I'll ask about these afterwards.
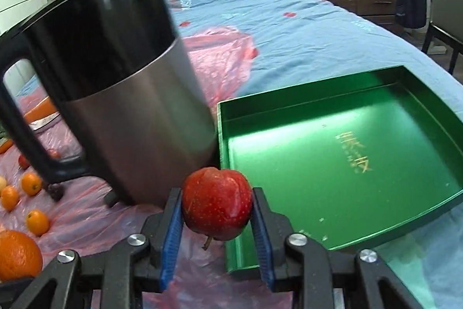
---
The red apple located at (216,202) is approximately 0.032 metres in width.
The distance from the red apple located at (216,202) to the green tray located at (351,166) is 0.192 metres.
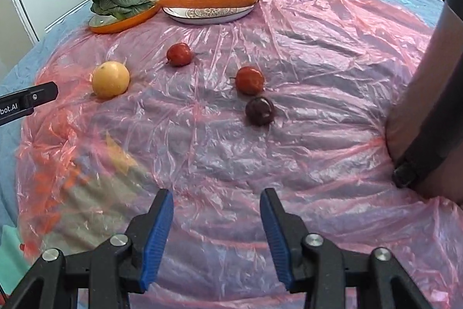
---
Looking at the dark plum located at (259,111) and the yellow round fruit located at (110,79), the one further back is the yellow round fruit.
